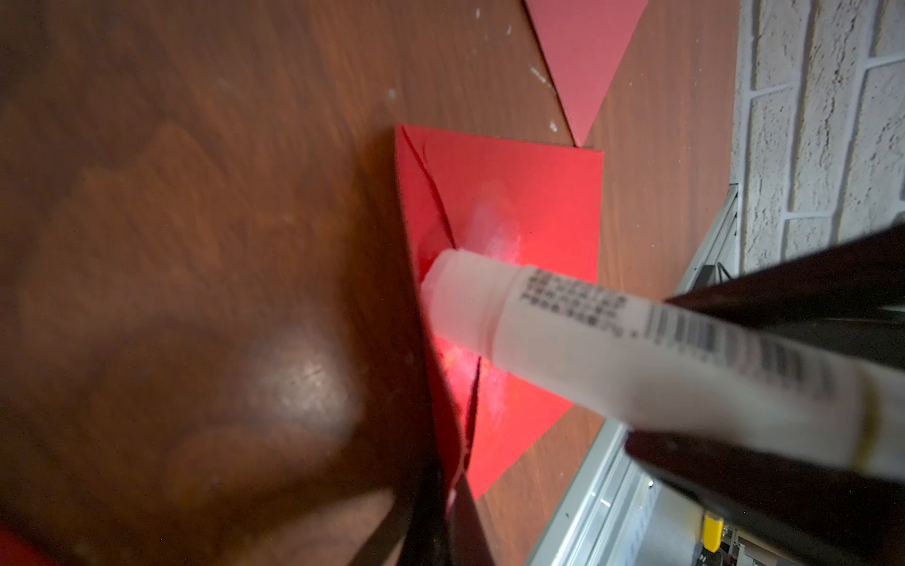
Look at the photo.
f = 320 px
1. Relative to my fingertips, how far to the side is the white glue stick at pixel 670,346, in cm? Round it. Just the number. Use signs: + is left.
-4
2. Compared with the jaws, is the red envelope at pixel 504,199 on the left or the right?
right
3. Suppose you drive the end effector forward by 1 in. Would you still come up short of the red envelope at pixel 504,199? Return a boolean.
true
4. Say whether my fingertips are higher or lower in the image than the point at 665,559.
higher
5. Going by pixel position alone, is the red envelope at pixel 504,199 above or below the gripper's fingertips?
above
